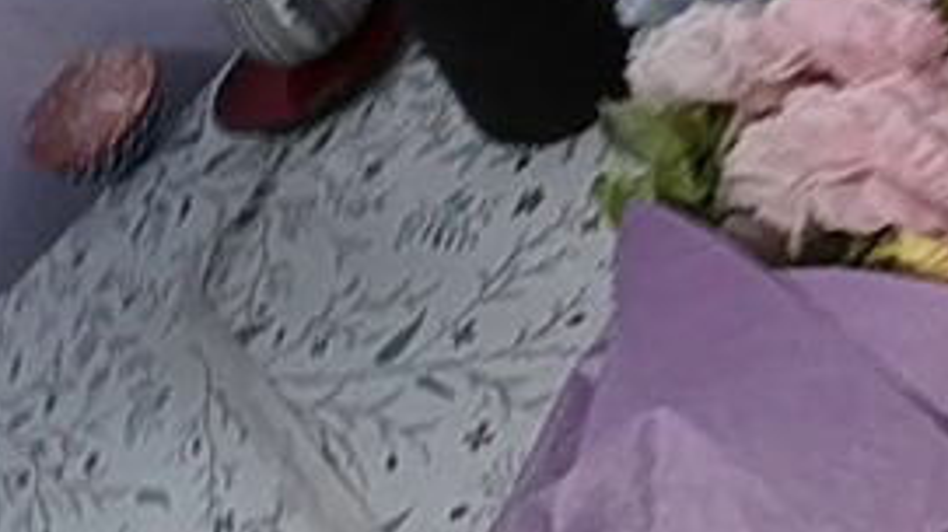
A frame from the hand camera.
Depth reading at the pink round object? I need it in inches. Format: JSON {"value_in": 33.6}
